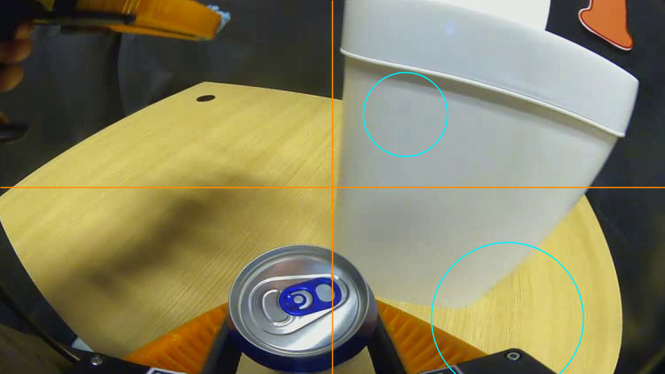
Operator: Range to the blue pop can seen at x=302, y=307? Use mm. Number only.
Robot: 114
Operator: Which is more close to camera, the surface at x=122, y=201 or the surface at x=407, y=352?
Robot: surface at x=407, y=352
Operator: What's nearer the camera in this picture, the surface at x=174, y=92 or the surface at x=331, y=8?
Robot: surface at x=331, y=8
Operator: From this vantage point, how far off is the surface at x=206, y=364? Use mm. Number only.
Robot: 79
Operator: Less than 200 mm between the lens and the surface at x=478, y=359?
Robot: yes
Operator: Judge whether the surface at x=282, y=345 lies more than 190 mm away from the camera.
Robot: no
